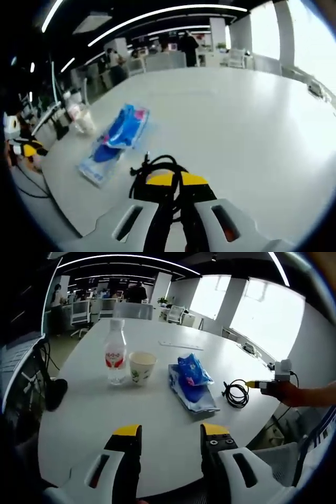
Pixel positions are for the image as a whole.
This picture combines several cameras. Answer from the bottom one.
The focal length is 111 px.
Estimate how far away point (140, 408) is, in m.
0.252
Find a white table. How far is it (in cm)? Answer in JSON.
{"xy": [105, 414], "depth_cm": 20.7}
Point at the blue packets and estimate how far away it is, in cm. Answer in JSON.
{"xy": [192, 381], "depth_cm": 34.7}
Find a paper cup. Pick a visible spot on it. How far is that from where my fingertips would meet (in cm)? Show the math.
Where the fingertips would meet: pixel (169, 419), depth: about 12.4 cm
Paper cup: pixel (142, 366), depth: about 26.0 cm
Forward = object depth - fingertip depth = 26.0 - 12.4 = 13.6 cm
Right of the fingertips: about -6.8 cm
Down from the fingertips: about -7.6 cm
Distance = sqrt(forward^2 + right^2 + down^2) = sqrt(13.6^2 + (-6.8)^2 + (-7.6)^2) = 17.0 cm
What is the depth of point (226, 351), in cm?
87.5
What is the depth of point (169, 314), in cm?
304.0
